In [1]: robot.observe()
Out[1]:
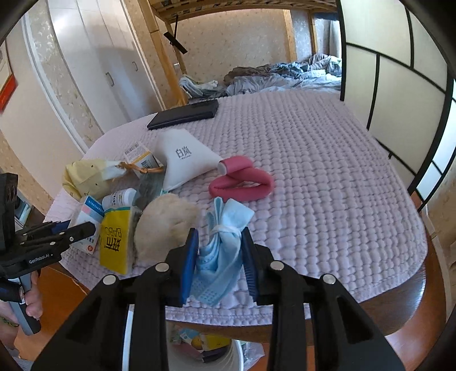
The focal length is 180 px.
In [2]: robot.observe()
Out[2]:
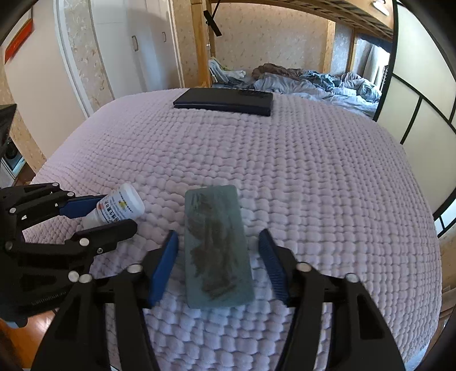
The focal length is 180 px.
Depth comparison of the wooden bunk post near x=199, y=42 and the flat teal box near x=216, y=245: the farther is the wooden bunk post.
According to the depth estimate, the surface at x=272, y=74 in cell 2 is 1.309 metres from the camera.
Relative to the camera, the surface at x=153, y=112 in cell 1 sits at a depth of 1.990 metres.
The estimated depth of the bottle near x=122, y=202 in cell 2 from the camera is 0.125 metres.
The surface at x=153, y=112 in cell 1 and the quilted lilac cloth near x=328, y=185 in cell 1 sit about 2.303 metres from each other.
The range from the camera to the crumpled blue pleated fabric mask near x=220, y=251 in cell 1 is 0.106 metres.
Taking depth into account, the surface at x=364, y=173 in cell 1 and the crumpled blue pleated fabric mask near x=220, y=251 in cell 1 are 0.232 metres apart.
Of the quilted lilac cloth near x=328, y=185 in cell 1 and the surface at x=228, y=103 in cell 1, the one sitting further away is the surface at x=228, y=103 in cell 1.
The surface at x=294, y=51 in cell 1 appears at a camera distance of 1.932 metres.
